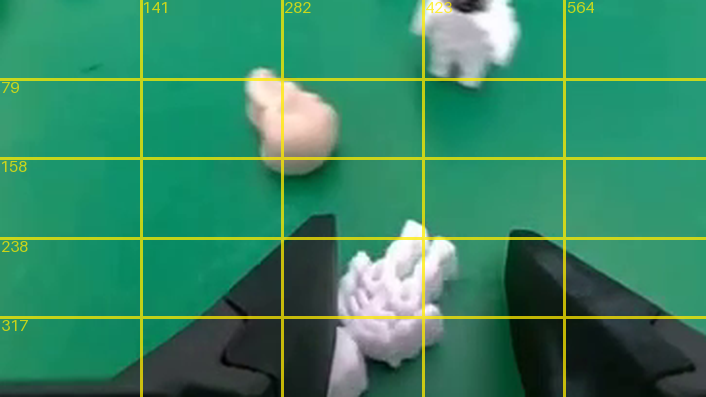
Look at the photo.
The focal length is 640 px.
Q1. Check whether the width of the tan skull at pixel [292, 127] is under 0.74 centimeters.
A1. Nope

